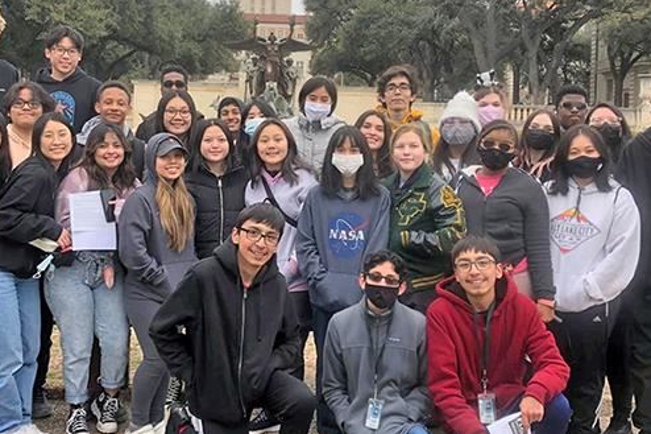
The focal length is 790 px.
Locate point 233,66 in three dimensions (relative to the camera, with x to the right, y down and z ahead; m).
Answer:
(-6.57, -10.76, 55.94)

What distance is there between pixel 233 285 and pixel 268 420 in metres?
1.20

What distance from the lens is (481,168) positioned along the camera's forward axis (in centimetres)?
449

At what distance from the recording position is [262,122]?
15.9 ft

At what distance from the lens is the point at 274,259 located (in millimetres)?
4114

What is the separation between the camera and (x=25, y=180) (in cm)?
429

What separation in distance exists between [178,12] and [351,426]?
38.1 metres

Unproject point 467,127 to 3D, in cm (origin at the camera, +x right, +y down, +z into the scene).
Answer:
(85, -54, 477)

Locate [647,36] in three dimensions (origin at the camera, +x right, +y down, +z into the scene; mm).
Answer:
(15313, -8608, 38156)

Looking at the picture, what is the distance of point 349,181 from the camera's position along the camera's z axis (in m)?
4.51

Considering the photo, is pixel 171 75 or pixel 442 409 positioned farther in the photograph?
pixel 171 75

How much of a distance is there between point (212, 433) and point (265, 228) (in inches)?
40.5

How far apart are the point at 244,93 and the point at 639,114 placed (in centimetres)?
1772

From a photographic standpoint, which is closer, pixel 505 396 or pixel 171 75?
pixel 505 396

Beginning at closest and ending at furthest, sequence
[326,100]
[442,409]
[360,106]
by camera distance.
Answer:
[442,409]
[326,100]
[360,106]

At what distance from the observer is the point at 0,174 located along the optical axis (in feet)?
14.2

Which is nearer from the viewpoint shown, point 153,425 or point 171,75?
point 153,425

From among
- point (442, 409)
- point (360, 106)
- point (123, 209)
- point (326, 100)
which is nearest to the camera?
point (442, 409)

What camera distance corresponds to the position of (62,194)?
15.0ft

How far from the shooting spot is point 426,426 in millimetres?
4259

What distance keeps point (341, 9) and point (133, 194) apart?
133 feet

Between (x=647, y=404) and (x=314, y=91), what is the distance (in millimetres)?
2817

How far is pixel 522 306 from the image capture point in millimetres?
3859
